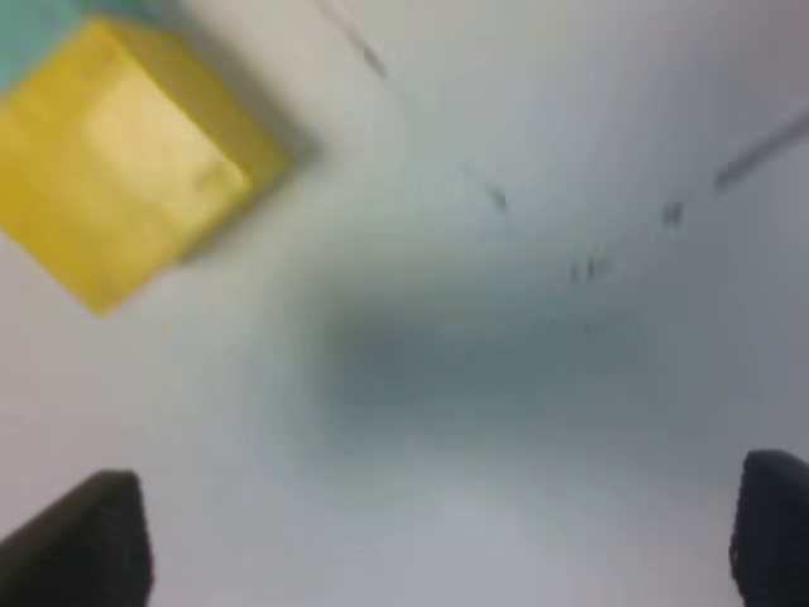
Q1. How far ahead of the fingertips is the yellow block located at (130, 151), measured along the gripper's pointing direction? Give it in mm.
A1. That'd be 37 millimetres.

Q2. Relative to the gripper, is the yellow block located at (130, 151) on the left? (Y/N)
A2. Y.

